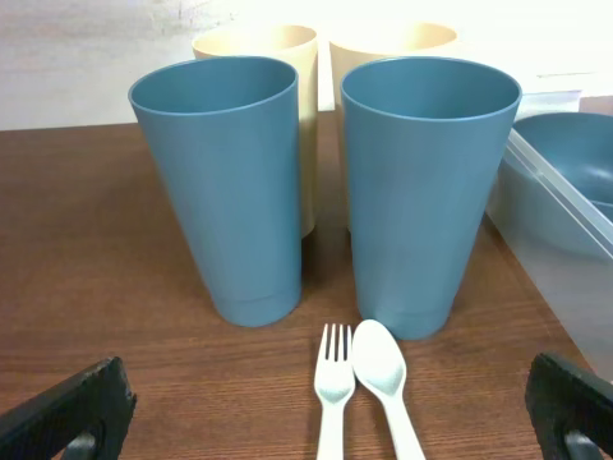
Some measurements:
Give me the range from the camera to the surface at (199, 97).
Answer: 0.267 meters.
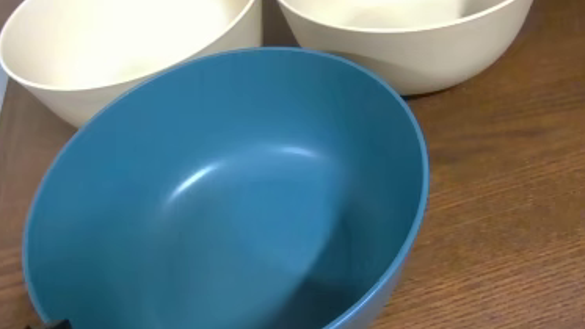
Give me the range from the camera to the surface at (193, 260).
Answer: 0.267 meters.
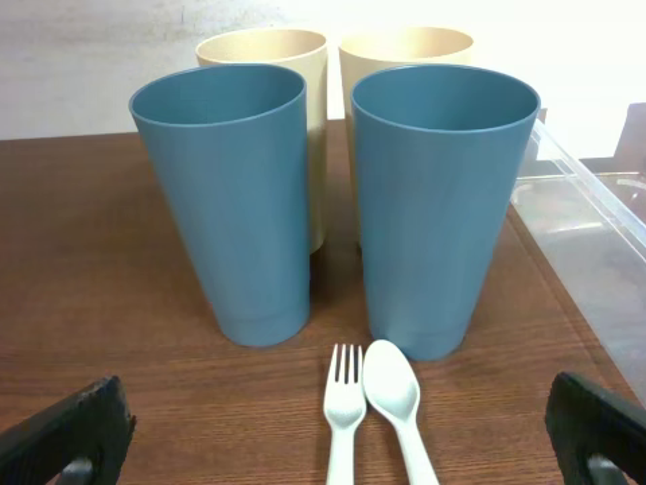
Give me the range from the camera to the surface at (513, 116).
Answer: 0.217 meters.
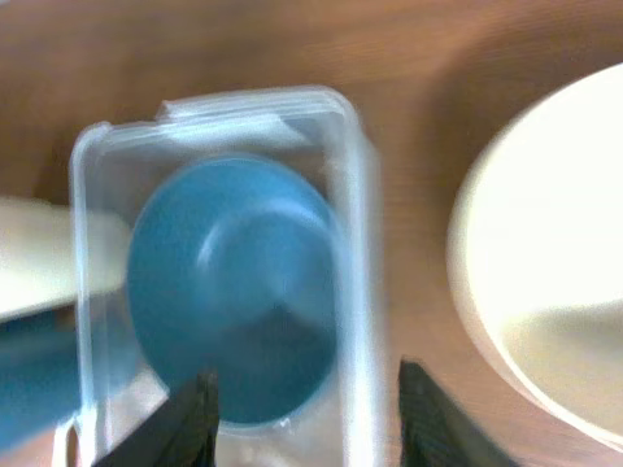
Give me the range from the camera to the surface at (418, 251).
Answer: 0.273 meters.
